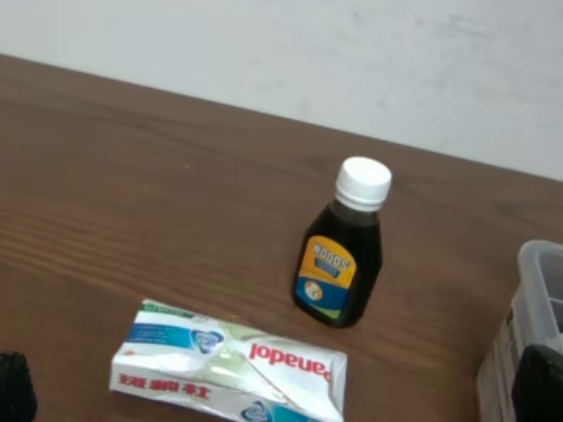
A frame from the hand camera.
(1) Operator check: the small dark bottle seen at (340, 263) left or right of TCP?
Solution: right
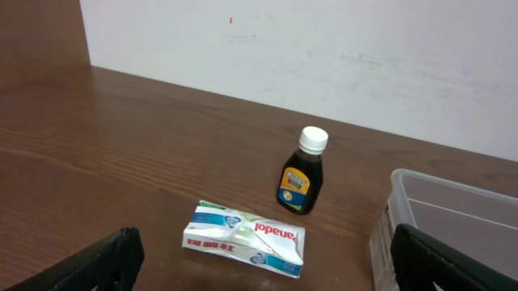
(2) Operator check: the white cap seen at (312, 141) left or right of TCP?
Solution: right
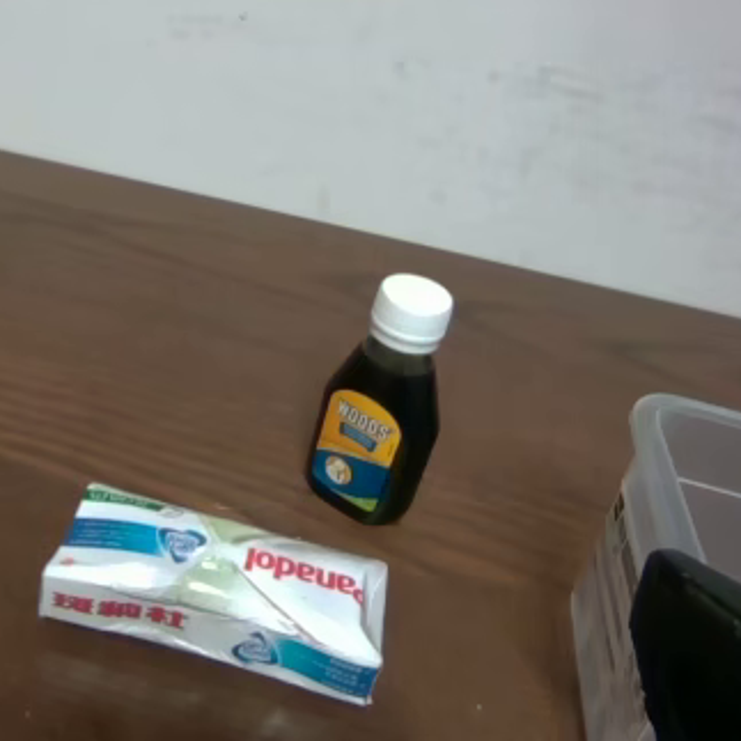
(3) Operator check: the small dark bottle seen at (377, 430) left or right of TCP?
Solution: right
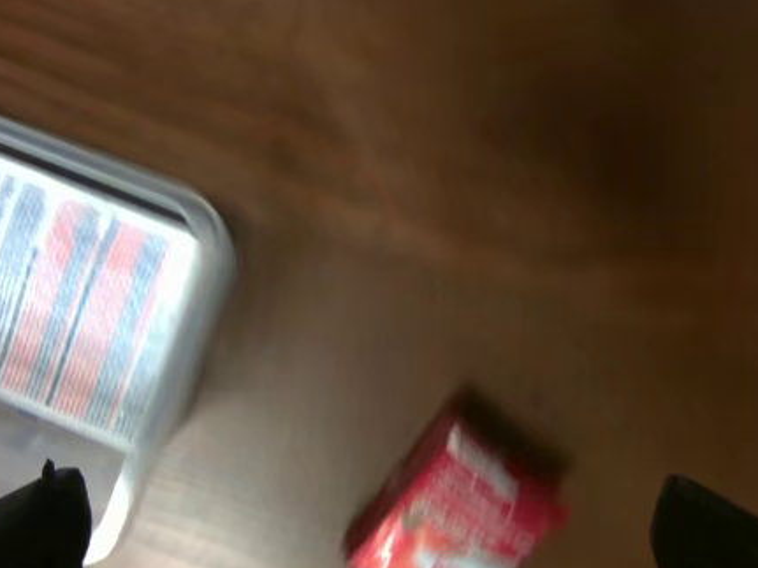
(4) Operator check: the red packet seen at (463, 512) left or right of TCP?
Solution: right
